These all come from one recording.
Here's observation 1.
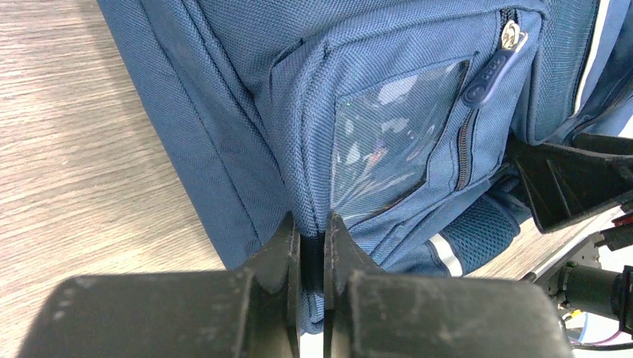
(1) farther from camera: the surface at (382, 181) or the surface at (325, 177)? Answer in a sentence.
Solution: Given the surface at (382, 181) and the surface at (325, 177), the farther one from the lens is the surface at (382, 181).
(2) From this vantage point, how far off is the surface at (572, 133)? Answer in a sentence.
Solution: The z-distance from the camera to the surface at (572, 133) is 25.8 centimetres.
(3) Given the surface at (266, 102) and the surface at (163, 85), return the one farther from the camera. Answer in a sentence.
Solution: Between the surface at (266, 102) and the surface at (163, 85), the one lying at greater depth is the surface at (163, 85).
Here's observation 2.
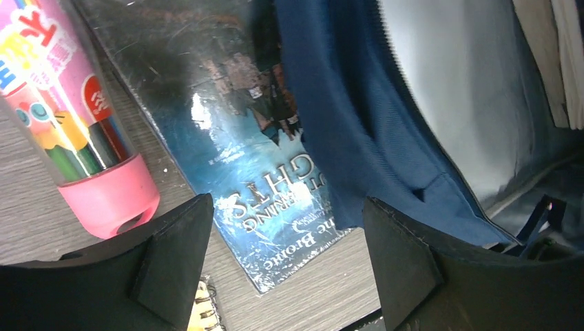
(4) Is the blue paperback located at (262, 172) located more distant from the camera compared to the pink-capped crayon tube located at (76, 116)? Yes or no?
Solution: Yes.
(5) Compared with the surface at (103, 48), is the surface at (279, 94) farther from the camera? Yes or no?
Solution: Yes.
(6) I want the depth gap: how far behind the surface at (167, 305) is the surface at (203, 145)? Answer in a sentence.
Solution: The range offset of the surface at (203, 145) beyond the surface at (167, 305) is 8.7 centimetres.
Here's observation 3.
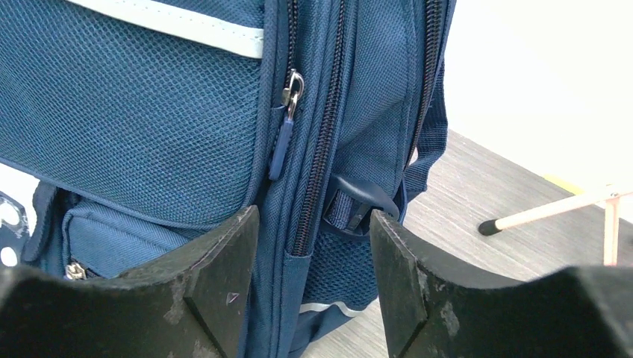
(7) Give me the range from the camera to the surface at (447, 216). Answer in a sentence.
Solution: In this image, the depth of the surface at (447, 216) is roughly 46.4 centimetres.
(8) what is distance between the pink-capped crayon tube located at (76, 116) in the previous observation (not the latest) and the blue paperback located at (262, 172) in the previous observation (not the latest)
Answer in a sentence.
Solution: The distance from the pink-capped crayon tube located at (76, 116) in the previous observation (not the latest) to the blue paperback located at (262, 172) in the previous observation (not the latest) is 10.6 centimetres.
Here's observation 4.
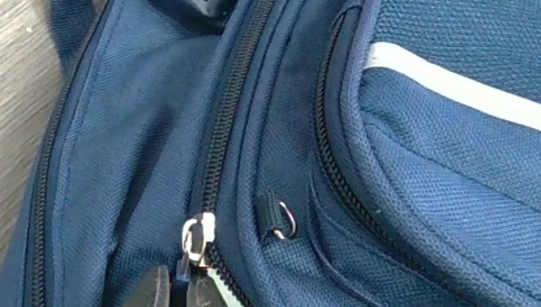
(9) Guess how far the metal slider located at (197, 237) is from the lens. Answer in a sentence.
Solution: The range from the camera to the metal slider located at (197, 237) is 13.5 centimetres.
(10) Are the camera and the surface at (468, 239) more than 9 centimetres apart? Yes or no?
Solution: Yes.
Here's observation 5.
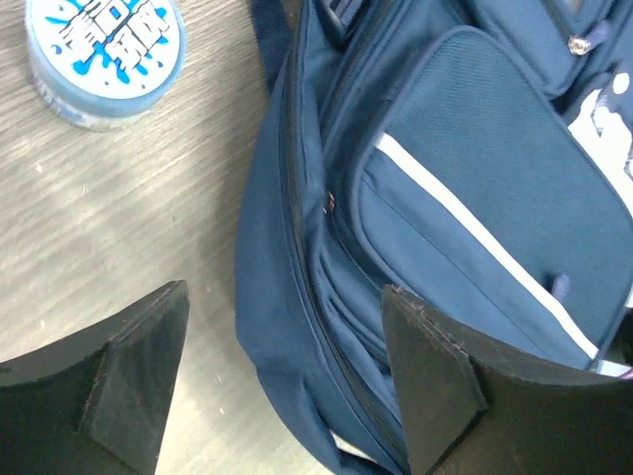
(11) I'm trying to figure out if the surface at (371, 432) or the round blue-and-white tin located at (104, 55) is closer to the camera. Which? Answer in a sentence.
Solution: The nearer to the camera, of the surface at (371, 432) and the round blue-and-white tin located at (104, 55), is the round blue-and-white tin located at (104, 55).
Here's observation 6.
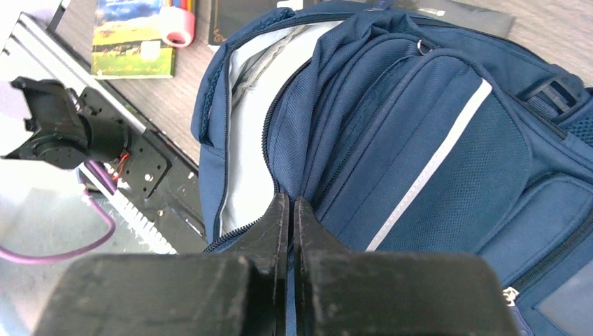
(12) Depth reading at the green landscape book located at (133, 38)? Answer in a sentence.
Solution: From the look of it, the green landscape book located at (133, 38) is 43.8 centimetres from the camera.
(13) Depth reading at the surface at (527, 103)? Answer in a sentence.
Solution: The image puts the surface at (527, 103) at a depth of 22.7 centimetres.
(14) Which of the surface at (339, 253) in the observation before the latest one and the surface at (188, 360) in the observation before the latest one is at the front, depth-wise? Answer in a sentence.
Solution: Comparing the surface at (339, 253) in the observation before the latest one with the surface at (188, 360) in the observation before the latest one, the nearer to the camera is the surface at (339, 253) in the observation before the latest one.
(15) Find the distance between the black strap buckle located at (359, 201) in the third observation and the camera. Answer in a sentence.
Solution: In camera coordinates, the black strap buckle located at (359, 201) in the third observation has a depth of 15.5 centimetres.
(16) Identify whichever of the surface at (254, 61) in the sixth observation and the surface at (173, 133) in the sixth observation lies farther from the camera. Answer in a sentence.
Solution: Between the surface at (254, 61) in the sixth observation and the surface at (173, 133) in the sixth observation, the greater distance from the camera belongs to the surface at (173, 133) in the sixth observation.
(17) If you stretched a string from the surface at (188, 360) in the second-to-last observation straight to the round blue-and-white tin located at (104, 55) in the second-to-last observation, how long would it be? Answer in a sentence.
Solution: The surface at (188, 360) in the second-to-last observation and the round blue-and-white tin located at (104, 55) in the second-to-last observation sit about 18.6 centimetres from each other.
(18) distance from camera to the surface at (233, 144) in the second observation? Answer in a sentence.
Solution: From the look of it, the surface at (233, 144) in the second observation is 19.0 centimetres from the camera.
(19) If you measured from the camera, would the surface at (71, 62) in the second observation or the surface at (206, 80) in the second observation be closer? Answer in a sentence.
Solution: Between the surface at (71, 62) in the second observation and the surface at (206, 80) in the second observation, the one that comes first in depth is the surface at (71, 62) in the second observation.
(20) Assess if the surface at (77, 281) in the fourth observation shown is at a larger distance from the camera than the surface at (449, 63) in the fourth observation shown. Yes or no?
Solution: No.
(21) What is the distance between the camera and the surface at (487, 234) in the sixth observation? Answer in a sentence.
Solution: The distance between the lens and the surface at (487, 234) in the sixth observation is 21.3 centimetres.
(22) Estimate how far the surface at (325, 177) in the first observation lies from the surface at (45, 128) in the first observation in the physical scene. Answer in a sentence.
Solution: In the real scene, the surface at (45, 128) in the first observation and the surface at (325, 177) in the first observation are separated by 18.1 centimetres, point to point.
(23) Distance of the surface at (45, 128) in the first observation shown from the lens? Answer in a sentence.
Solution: The range from the camera to the surface at (45, 128) in the first observation shown is 18.8 centimetres.
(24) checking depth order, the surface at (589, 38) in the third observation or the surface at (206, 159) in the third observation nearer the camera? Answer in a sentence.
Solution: Of the surface at (206, 159) in the third observation and the surface at (589, 38) in the third observation, the one nearer the lens is the surface at (206, 159) in the third observation.
